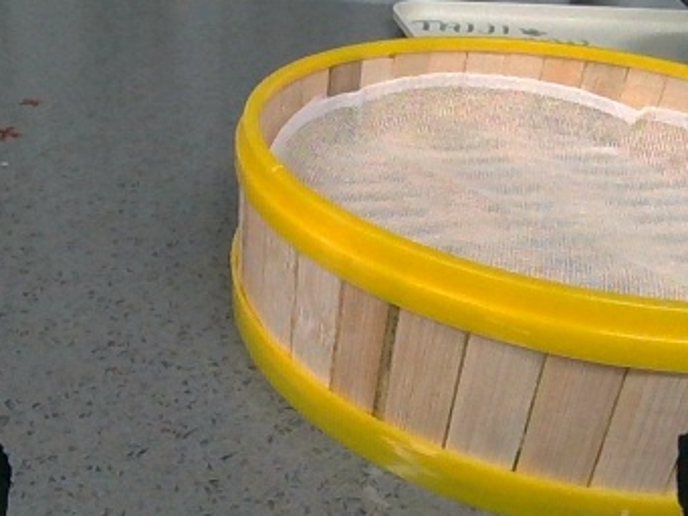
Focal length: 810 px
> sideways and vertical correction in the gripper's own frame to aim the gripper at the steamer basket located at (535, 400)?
right by 5 cm / down by 5 cm
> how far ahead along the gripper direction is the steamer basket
7 cm
